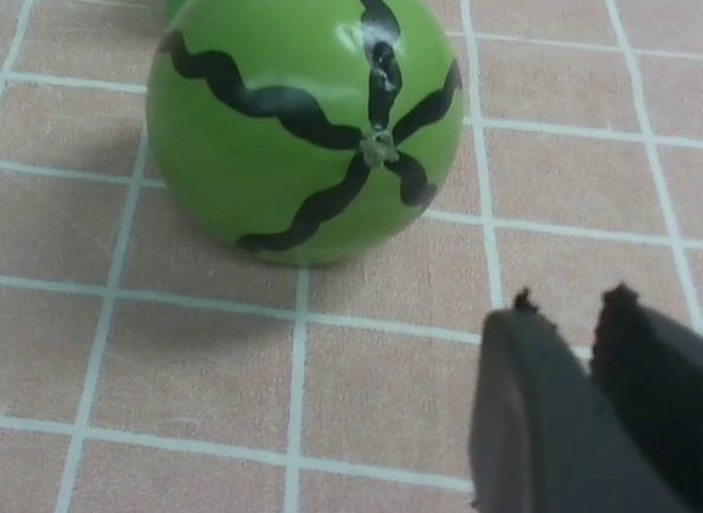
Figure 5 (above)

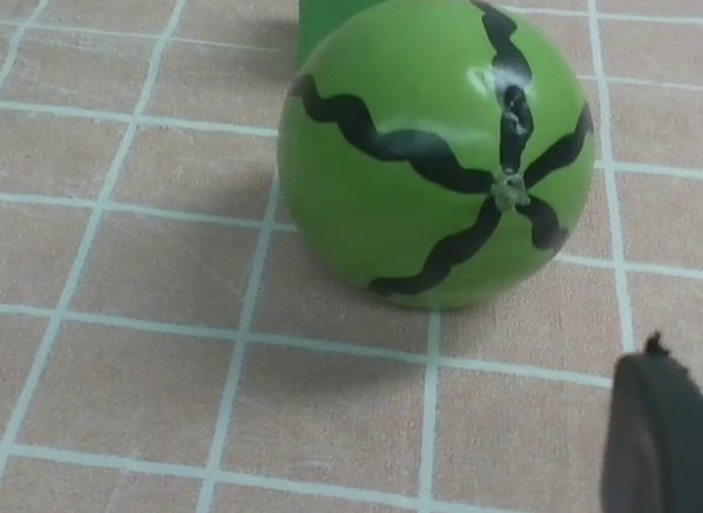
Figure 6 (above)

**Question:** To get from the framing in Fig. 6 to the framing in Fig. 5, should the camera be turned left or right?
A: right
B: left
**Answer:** A

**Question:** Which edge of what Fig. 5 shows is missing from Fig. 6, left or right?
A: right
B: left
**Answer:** A

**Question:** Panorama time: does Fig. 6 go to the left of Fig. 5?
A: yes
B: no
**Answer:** A

